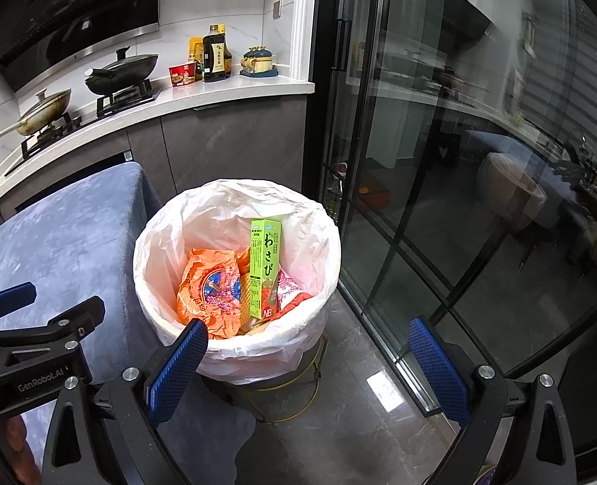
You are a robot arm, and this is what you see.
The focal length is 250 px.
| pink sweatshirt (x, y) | not visible |
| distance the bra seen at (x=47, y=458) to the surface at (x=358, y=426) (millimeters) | not in frame |
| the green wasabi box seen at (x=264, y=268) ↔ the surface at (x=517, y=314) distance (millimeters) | 530 |
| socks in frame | no |
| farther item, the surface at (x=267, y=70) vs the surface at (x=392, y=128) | surface at (x=267, y=70) |
